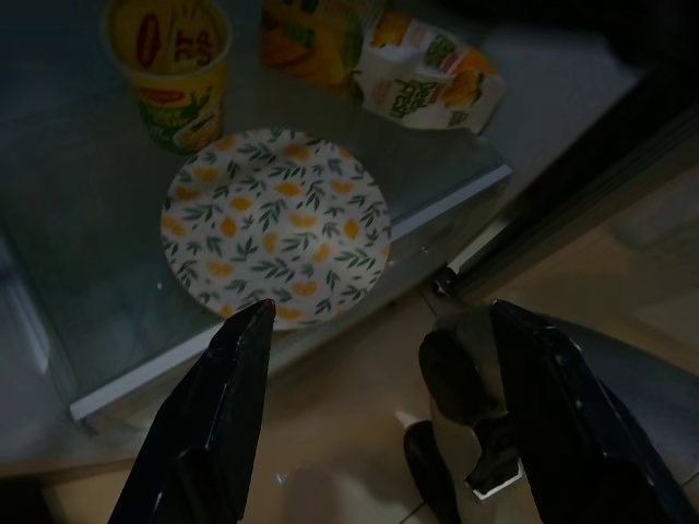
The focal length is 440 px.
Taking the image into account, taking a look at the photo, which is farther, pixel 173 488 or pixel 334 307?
pixel 334 307

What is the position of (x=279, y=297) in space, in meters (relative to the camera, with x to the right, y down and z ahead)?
(-0.045, 0.020, 0.265)

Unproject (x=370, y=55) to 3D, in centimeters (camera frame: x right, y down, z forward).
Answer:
(1.1, -13.0, 27.0)

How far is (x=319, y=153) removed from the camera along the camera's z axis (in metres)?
0.29

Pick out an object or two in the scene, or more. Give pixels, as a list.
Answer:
- bottom glass shelf (87, 318)

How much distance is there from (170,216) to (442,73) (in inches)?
7.64

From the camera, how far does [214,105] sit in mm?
247

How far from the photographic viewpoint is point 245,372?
82 millimetres

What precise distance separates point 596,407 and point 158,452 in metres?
0.07

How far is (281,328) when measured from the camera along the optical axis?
25.8cm

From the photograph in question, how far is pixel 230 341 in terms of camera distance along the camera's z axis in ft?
0.28

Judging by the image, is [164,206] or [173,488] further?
[164,206]

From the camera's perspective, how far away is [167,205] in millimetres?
261

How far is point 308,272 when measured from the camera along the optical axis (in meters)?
0.28

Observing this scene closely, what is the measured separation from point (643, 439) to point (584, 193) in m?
0.26

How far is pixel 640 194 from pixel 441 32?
0.525 feet

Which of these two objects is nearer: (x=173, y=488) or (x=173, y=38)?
(x=173, y=488)

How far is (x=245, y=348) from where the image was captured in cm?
8.3
